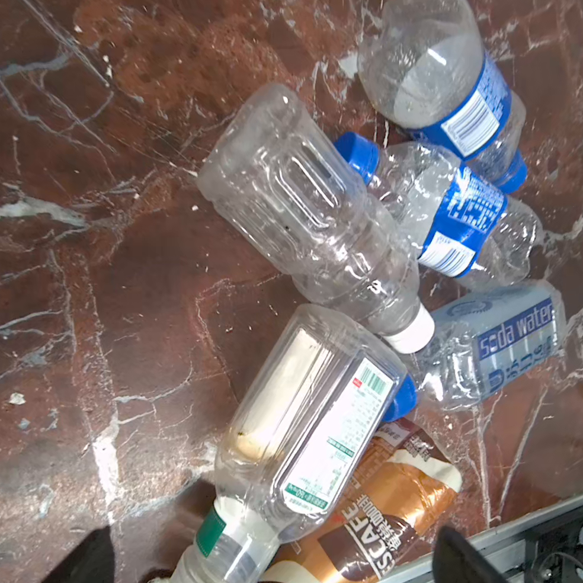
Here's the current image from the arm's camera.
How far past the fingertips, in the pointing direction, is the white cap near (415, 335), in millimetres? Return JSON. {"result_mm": 154}
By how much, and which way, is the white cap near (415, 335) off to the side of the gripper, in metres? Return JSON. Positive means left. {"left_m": -0.090}
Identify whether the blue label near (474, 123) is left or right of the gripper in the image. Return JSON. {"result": "right"}
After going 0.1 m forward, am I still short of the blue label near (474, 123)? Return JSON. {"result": true}
